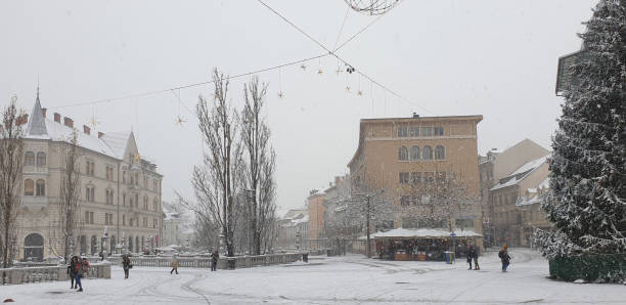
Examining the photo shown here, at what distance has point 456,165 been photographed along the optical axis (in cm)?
6000

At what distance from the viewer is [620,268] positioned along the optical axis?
17.8m

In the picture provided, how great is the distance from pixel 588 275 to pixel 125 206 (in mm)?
63259

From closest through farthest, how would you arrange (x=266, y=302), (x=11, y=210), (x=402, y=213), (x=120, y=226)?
(x=266, y=302), (x=11, y=210), (x=402, y=213), (x=120, y=226)

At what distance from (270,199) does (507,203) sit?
4591cm

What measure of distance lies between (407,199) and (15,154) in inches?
1605

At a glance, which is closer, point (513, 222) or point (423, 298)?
point (423, 298)

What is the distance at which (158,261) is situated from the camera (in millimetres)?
39031

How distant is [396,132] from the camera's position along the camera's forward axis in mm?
61188

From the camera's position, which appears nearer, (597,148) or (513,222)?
(597,148)

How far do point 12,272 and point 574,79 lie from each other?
22.8m

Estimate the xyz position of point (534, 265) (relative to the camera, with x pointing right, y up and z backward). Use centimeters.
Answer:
(1226, -626, -3172)

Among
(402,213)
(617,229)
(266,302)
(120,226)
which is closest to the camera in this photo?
(266,302)

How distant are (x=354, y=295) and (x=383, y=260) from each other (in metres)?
27.0

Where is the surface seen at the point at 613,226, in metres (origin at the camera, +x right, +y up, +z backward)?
(9.77, -2.41, -18.64)

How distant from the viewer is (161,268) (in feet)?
120

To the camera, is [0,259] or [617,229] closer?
[617,229]

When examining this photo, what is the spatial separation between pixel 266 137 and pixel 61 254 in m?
23.1

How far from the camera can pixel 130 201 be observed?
74250mm

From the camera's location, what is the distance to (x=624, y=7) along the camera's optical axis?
1966 centimetres

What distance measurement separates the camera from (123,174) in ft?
239

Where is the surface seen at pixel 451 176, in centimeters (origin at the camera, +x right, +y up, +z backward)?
(1303, -226, -5384)

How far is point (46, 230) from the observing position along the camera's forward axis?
56906 millimetres
